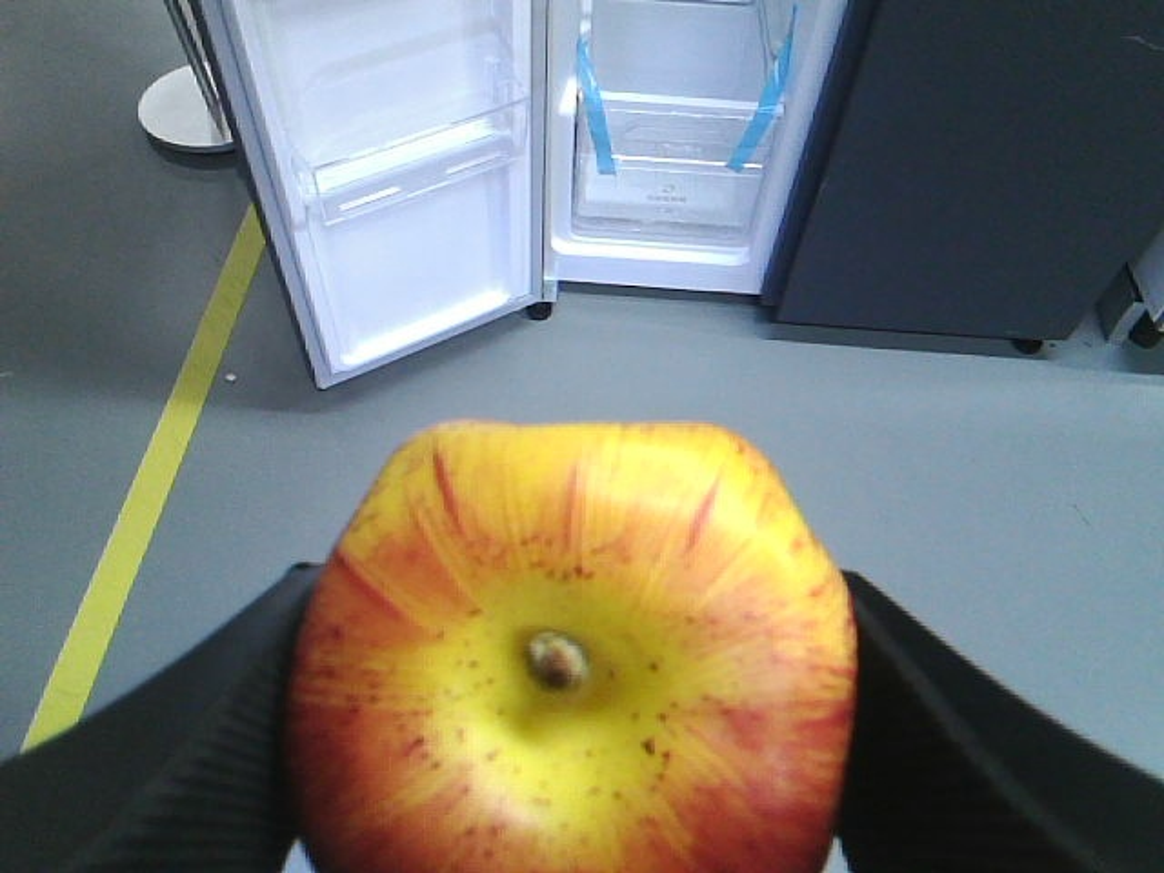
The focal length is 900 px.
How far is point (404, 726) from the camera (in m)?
0.093
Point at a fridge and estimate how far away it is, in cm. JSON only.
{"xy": [459, 155], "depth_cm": 109.5}
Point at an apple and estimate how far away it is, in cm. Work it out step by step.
Location: (575, 650)
Endpoints: (297, 647), (853, 647)
Apparent size = 853 - 297 = 556 px
Real size ≈ 6.0 cm
Distance = focal length × real size / apparent size = 900 × 6.0 / 556 = 9.7 cm
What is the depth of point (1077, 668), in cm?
116.4
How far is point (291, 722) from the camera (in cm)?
9.6
